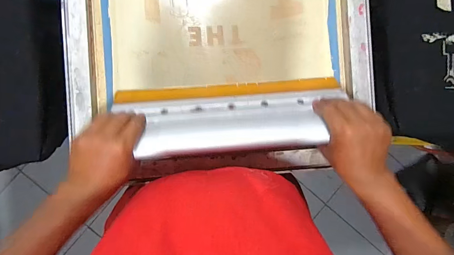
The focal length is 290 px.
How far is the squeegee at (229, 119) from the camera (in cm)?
41.8
